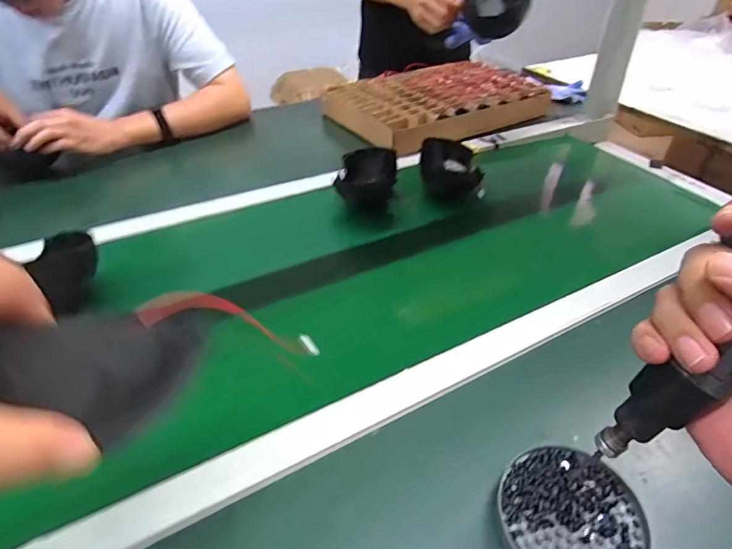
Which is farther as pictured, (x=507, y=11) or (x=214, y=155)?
(x=214, y=155)

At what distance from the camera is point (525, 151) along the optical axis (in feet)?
3.834

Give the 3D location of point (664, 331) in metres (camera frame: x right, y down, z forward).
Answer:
(0.137, 0.026, 0.196)

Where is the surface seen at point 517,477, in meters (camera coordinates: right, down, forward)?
(0.130, 0.173, 0.375)

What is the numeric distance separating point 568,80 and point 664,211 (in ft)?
1.542

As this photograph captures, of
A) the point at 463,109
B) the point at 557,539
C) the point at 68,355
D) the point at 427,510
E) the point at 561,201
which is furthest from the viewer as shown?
the point at 561,201

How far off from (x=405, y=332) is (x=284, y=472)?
740 millimetres

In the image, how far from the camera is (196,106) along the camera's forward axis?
3.096 ft

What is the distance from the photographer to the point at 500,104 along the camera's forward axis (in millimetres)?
998

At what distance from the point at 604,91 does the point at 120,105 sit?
1123 mm

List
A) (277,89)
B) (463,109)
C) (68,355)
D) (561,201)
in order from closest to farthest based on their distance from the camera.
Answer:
(68,355) → (463,109) → (561,201) → (277,89)

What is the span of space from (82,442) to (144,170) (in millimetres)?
853

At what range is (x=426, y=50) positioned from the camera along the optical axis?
1.313 metres

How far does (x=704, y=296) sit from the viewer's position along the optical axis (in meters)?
0.181

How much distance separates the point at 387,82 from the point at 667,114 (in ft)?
3.277

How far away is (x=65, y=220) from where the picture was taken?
0.768m

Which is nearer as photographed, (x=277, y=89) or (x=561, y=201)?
(x=561, y=201)

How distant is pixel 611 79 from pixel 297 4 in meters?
1.580

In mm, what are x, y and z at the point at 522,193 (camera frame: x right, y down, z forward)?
(457, -234, 1275)

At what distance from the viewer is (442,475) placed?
53.3 cm

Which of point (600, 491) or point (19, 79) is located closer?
point (600, 491)

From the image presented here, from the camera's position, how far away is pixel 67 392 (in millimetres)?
202

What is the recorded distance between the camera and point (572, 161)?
1.127 meters
